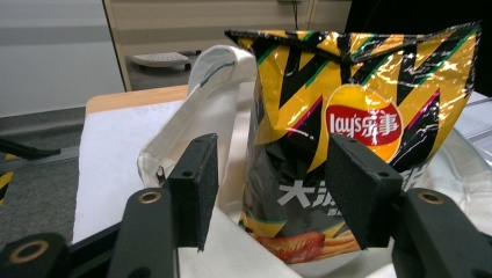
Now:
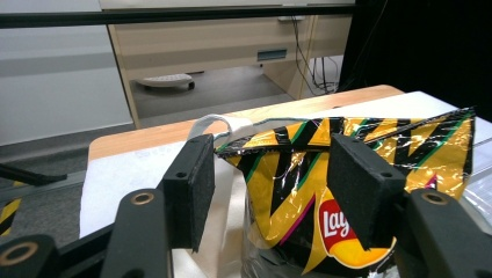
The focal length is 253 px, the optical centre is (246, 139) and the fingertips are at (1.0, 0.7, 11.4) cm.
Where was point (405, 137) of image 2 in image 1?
[410, 53]
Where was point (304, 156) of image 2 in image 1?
[312, 59]
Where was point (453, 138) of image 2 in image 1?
[457, 53]
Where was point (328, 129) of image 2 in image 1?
[335, 41]
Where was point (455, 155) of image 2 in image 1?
[459, 70]
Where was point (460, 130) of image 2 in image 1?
[464, 46]
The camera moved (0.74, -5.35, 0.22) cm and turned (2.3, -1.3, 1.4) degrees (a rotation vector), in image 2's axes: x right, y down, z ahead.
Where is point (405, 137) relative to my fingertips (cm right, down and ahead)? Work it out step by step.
Same point in image 1: (410, 53)
Lens distortion: small
With the camera's turn undone = (410, 53) rotated by (-2.3, 1.3, -1.4) degrees = (414, 59)
Disparity in y = 59 - 137 = -78 px
Pixels from centre = 59 - 139 = -80 px
Depth = (focal length * move down - pixels from centre * move ahead) / disparity = (253 * (-5.35) - (-80) * 0.22) / (-78) = (-1353.55 - (-17.6)) / (-78) = -1335.95 / (-78) = 17.1 cm
Right of the camera ~ 10.9 cm
Down from the camera ~ -0.1 cm
From the fingertips = (right, down, depth) - fingertips = (10.9, -0.1, 17.1) - (1.0, 0.7, 11.4) = (9.9, -0.8, 5.7) cm
Is that point where the fingertips would close? no
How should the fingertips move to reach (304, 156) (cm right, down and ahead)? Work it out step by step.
Same point in image 1: (312, 59)
Lens distortion: small
With the camera's turn undone = (312, 59) rotated by (-2.3, 1.3, -1.4) degrees = (315, 68)
Disparity in y = 68 - 156 = -88 px
Pixels from centre = 68 - 139 = -71 px
Depth = (focal length * move down - pixels from centre * move ahead) / disparity = (253 * (-5.35) - (-71) * 0.22) / (-88) = (-1353.55 - (-15.62)) / (-88) = -1337.93 / (-88) = 15.2 cm
Right of the camera = (x - centre x) * depth / focal length = (304 - 246) * 15.2 / 253 = 3.5 cm
Down from the camera = (y - centre y) * depth / focal length = (156 - 139) * 15.2 / 253 = 1.0 cm
From the fingertips = (right, down, depth) - fingertips = (3.5, 1.0, 15.2) - (1.0, 0.7, 11.4) = (2.5, 0.3, 3.8) cm
Is that point where the fingertips would close? no
